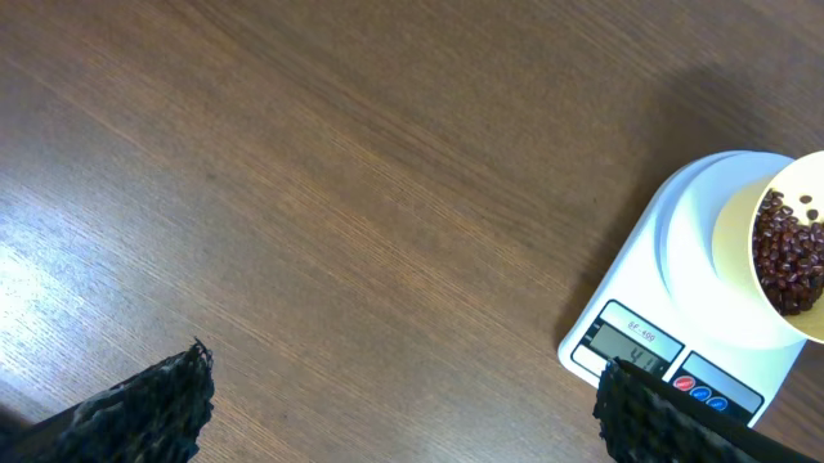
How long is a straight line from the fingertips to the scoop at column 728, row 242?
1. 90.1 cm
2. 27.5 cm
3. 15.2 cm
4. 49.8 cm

2

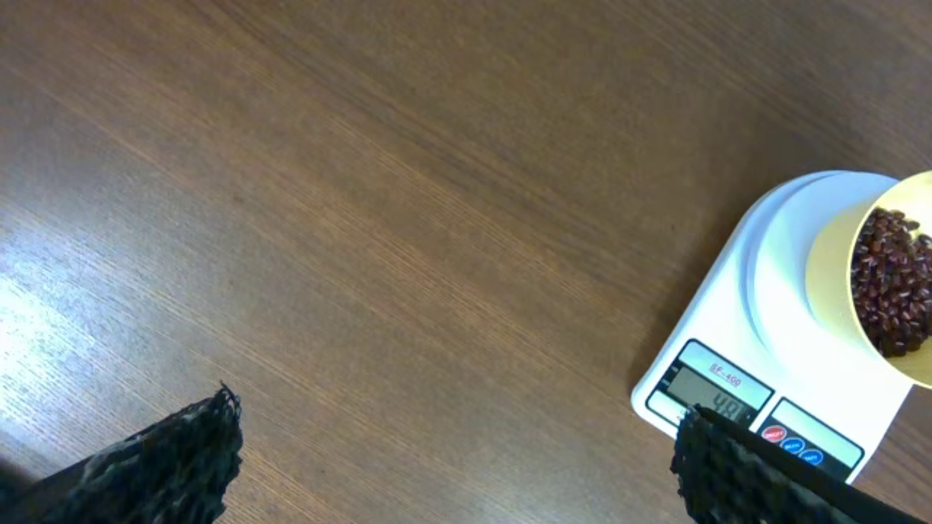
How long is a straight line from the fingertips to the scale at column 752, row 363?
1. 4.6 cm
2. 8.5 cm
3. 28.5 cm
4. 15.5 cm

3

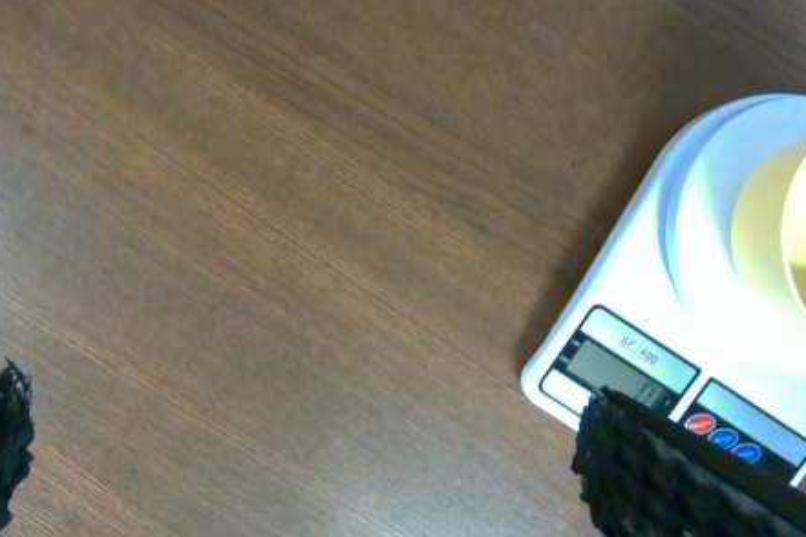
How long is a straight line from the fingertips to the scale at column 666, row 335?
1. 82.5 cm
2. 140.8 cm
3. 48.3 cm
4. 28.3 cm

4

